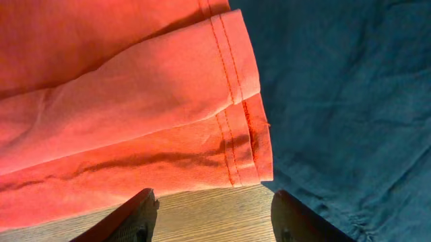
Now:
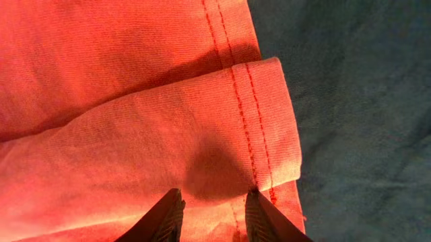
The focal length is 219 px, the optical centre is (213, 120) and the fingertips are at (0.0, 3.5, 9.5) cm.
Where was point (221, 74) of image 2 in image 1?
[203, 23]
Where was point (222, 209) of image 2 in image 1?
[211, 124]
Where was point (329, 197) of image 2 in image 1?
[290, 116]
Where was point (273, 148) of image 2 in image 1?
[239, 67]
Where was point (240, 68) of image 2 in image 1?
[215, 17]
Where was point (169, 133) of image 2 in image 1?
[171, 65]
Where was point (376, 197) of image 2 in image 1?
[323, 114]
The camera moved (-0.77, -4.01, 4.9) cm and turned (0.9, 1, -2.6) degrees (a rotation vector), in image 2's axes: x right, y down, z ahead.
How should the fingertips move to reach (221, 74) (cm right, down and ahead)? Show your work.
Match in image 1: (203, 23)
Lens distortion: small
With the camera's turn undone = (203, 23) rotated by (-0.9, -1, 2.6) degrees = (204, 27)
Parallax in y = 27 − 74 = -47 px
Pixels from centre = 27 − 120 = -93 px
Depth = (focal length × move down − pixels from centre × move ahead) / parallax = (219 × (-4.01) − (-93) × 4.9) / (-47) = (-878.19 − (-455.7)) / (-47) = -422.49 / (-47) = 9.0 cm
Right of the camera = (x − centre x) × depth / focal length = (221 − 213) × 9.0 / 219 = 0.3 cm
Down from the camera = (y − centre y) × depth / focal length = (74 − 120) × 9.0 / 219 = -1.9 cm
From the fingertips = (right, down, depth) − fingertips = (0.3, -1.9, 9.0) − (0.0, 3.5, 9.5) = (0.3, -5.4, -0.5) cm
Between the fingers? no
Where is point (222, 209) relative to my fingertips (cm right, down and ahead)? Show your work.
Match in image 1: (211, 124)
Lens distortion: small
With the camera's turn undone = (211, 124) rotated by (-0.9, -1, 2.6) degrees = (207, 127)
Parallax in y = 127 − 209 = -82 px
Pixels from centre = 127 − 120 = 7 px
Depth = (focal length × move down − pixels from centre × move ahead) / parallax = (219 × (-4.01) − 7 × 4.9) / (-82) = (-878.19 − 34.3) / (-82) = -912.49 / (-82) = 11.1 cm
Right of the camera = (x − centre x) × depth / focal length = (222 − 213) × 11.1 / 219 = 0.5 cm
Down from the camera = (y − centre y) × depth / focal length = (209 − 120) × 11.1 / 219 = 4.5 cm
From the fingertips = (right, down, depth) − fingertips = (0.5, 4.5, 11.1) − (0.0, 3.5, 9.5) = (0.5, 1.0, 1.6) cm
Between the fingers? maybe
